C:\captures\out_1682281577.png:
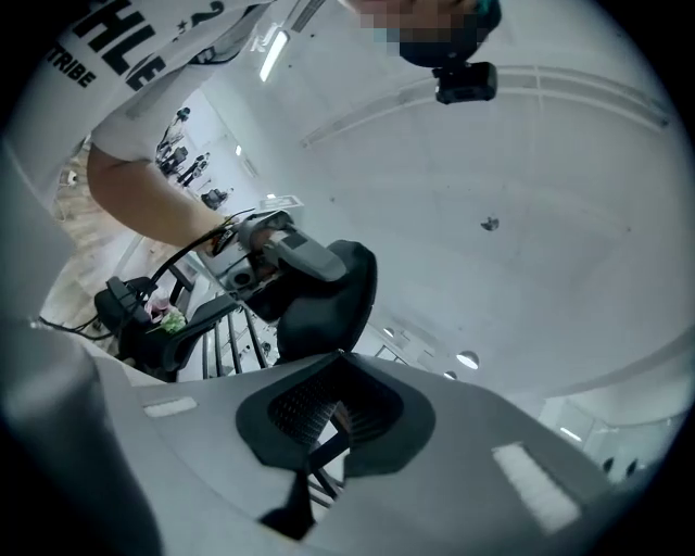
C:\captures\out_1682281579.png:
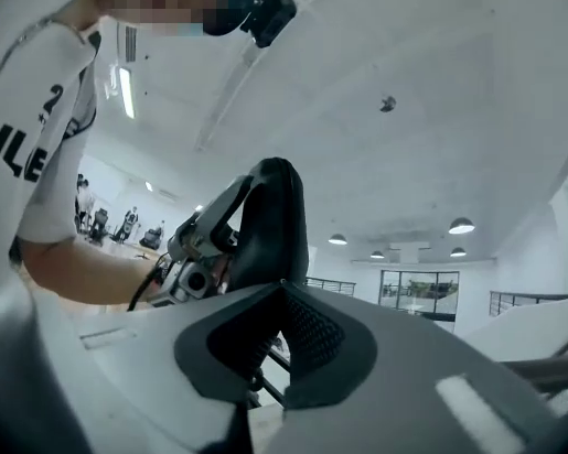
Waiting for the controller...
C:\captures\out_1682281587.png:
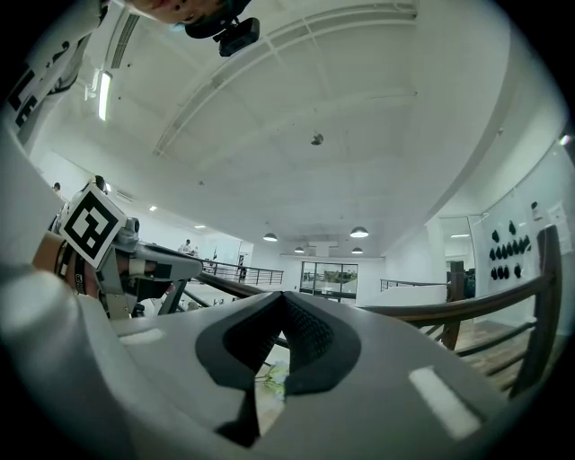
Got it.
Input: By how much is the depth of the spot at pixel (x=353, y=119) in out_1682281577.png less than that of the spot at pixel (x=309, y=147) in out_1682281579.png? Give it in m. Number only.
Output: 0.91
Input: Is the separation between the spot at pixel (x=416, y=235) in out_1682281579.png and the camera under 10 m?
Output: Yes.
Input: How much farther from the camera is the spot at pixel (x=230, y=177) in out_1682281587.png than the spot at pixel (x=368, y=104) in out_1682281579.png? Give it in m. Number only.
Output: 1.81
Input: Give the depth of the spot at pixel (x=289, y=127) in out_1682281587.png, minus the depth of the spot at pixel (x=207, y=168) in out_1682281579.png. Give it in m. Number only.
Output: -1.79
